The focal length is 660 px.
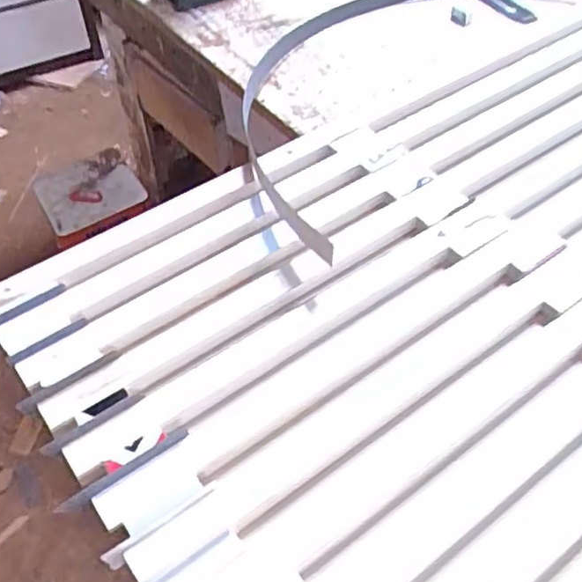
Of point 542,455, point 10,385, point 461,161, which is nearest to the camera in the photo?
point 542,455

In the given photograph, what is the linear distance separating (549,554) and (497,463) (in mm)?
75

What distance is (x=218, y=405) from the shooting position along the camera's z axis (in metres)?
0.550

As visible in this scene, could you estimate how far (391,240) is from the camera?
0.679 m

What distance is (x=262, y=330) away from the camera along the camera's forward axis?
595mm

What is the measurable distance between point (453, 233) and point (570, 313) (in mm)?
140

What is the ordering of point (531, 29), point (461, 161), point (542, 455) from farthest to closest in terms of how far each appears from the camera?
point (531, 29) > point (461, 161) > point (542, 455)

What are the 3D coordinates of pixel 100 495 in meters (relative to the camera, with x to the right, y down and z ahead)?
(-0.141, 0.152, 0.486)

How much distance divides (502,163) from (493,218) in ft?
0.362

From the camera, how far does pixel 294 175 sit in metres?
0.742

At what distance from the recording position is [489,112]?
0.812 m

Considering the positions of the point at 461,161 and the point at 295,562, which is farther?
the point at 461,161

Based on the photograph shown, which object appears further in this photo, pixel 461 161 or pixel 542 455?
pixel 461 161

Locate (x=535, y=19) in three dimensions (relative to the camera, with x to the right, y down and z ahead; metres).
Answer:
(0.395, -0.438, 1.067)

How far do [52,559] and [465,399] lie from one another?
122.6cm

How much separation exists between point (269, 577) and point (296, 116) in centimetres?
62.8

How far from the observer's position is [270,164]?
2.539 feet

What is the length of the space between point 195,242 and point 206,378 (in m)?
0.172

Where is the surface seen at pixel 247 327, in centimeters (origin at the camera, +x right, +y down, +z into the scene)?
(-4.0, 3.4, 60.6)

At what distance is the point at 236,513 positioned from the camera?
1.573 feet

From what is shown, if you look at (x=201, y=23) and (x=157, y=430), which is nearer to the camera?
(x=157, y=430)

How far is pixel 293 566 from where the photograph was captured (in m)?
0.458

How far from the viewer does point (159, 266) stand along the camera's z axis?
659 mm
